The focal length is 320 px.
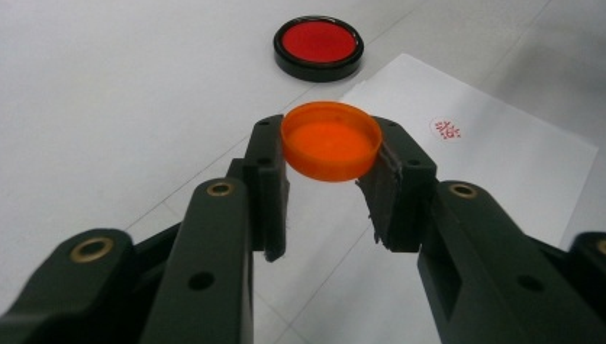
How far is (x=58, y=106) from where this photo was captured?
0.206 m

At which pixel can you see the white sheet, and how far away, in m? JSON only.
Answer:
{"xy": [495, 164], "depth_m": 0.193}

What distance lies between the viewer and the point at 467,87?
23.5 centimetres

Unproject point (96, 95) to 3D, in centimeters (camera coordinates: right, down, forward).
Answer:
(-14.2, -5.3, 21.4)

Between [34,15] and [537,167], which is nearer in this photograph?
[537,167]

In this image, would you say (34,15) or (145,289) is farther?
(34,15)

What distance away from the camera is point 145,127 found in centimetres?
19.9

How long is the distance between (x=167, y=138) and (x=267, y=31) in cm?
13.3

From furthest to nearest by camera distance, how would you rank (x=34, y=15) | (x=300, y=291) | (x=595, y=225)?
(x=34, y=15) → (x=595, y=225) → (x=300, y=291)

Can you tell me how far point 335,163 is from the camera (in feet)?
0.241

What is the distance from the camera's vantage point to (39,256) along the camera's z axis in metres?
0.149

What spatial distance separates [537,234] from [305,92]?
16.4 cm

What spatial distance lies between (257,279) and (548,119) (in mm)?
224

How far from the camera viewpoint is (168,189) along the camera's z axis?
0.571 ft

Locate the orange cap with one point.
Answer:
(329,140)

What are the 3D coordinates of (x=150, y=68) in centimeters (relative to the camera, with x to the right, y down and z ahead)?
(-11.3, -7.6, 23.2)

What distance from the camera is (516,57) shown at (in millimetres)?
260

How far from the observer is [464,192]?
0.077m

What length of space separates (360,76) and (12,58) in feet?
0.847
